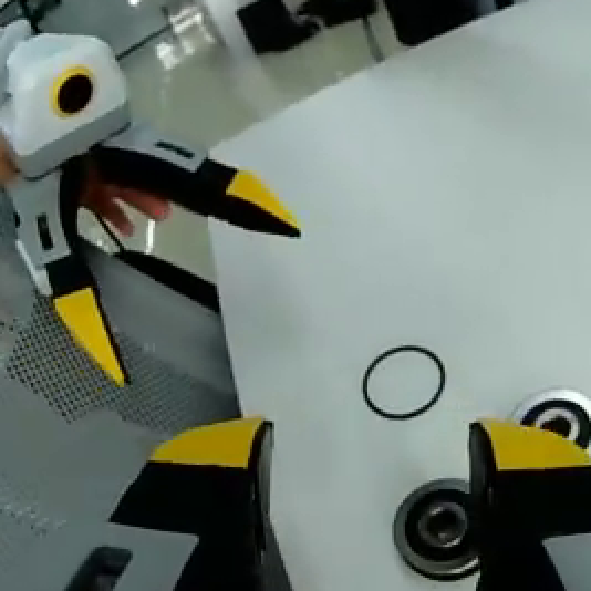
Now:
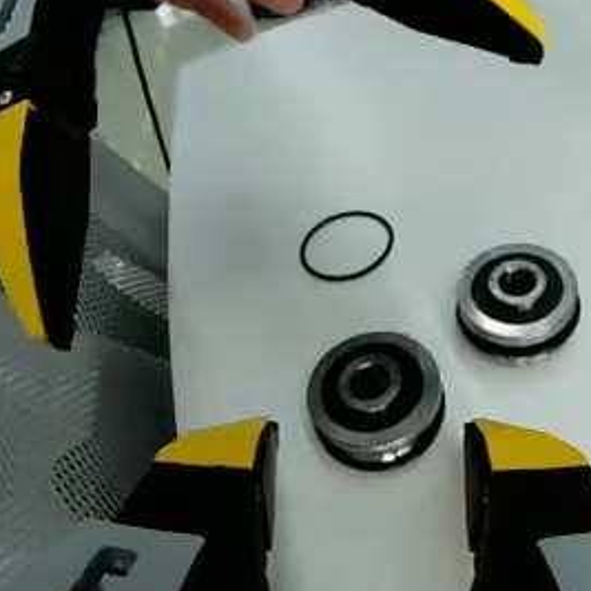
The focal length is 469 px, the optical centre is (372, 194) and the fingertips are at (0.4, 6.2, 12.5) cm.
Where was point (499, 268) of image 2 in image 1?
[541, 417]
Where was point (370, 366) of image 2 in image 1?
[442, 511]
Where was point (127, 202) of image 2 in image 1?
[176, 332]
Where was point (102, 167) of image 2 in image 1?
[142, 302]
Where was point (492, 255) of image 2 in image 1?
[534, 402]
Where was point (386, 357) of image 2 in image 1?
[454, 504]
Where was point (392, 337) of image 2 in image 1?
[457, 483]
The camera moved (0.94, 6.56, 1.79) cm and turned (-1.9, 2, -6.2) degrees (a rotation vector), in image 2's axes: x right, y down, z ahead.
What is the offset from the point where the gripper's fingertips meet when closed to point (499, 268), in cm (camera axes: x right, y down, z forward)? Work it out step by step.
Same point in image 1: (541, 417)
Lens distortion: too large to triangulate
Estimated depth ~ 15.3 cm
Right of the camera ~ 4.3 cm
Down from the camera ~ 2.5 cm
Offset = (right, down, depth) - fingertips = (4.3, 2.5, 15.3) - (0.4, 6.2, 12.5) = (3.9, -3.7, 2.8) cm
If I closed now, would that point be between the fingertips? no
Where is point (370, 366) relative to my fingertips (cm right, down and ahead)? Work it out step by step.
Same point in image 1: (442, 511)
Lens distortion: too large to triangulate
Estimated depth ~ 13.6 cm
Right of the camera ~ 0.0 cm
Down from the camera ~ 5.2 cm
Offset = (right, down, depth) - fingertips = (0.0, 5.2, 13.6) - (0.4, 6.2, 12.5) = (-0.4, -1.0, 1.1) cm
If I closed now, would that point be between the fingertips? maybe
